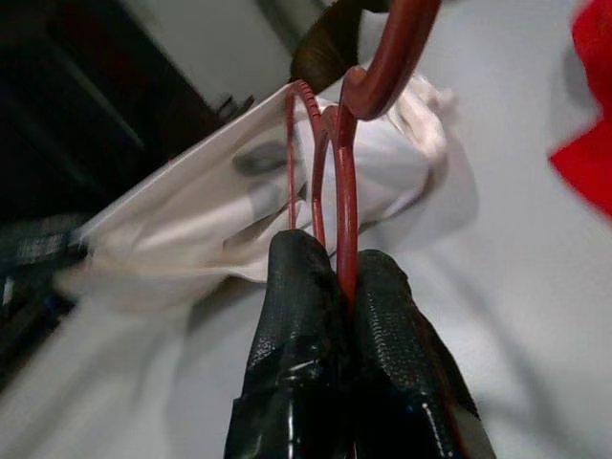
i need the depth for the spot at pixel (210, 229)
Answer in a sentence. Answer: The spot at pixel (210, 229) has a depth from the camera of 28.1 centimeters.
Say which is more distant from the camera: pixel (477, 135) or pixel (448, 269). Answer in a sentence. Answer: In terms of distance to the camera, between pixel (477, 135) and pixel (448, 269) the larger belongs to pixel (477, 135).
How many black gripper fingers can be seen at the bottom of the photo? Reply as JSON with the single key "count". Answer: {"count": 2}
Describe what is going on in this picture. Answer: A black gripper reaches in from the bottom with a thin, curved red object that looks like a hanger between its fingers. Behind it, a crumpled whitish cloth lies across a pale surface, with a bit of something bright red at the right edge. The upper left is dark and blurry.
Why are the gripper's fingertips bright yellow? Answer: They aren't yellow; the gripper's fingertips are black.
